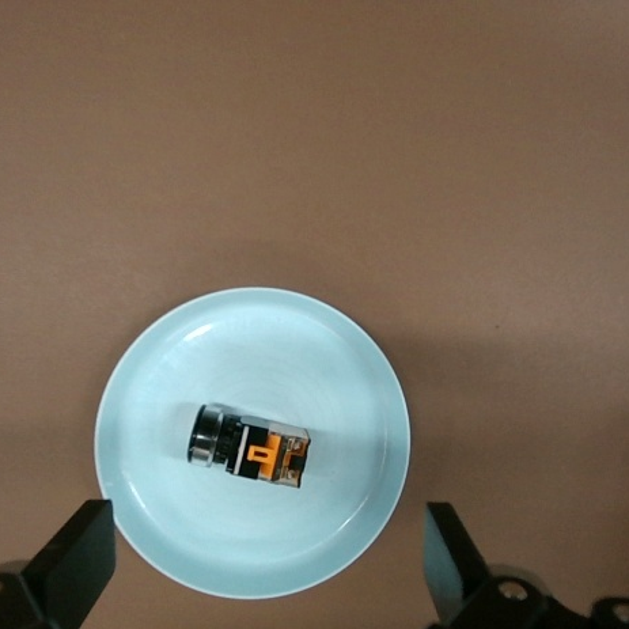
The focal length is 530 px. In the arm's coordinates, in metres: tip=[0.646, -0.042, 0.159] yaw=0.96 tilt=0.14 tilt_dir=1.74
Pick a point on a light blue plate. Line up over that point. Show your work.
Light blue plate: at (272, 353)
Spot straight below the gripper: (260, 446)
Error right in the image ≈ 0.008 m
Error up in the image ≈ 0.051 m
Image right, in the arm's axes = (cos(yaw), sin(yaw)) = (cos(0.96), sin(0.96)) = (0.574, 0.819)
Image up, in the arm's axes = (-sin(yaw), cos(yaw)) = (-0.819, 0.574)
Move = error right * image right + error up * image up = 0.008 * (0.574, 0.819) + 0.051 * (-0.819, 0.574) = (-0.037, 0.036) m
Target = tip + move = (0.646, -0.042) + (-0.037, 0.036) = (0.609, -0.006) m
Distance to move = sqrt((-0.037)^2 + 0.036^2) = 0.052 m
Already lined up (within 0.02 m)? 0.052 >= 0.02, so no
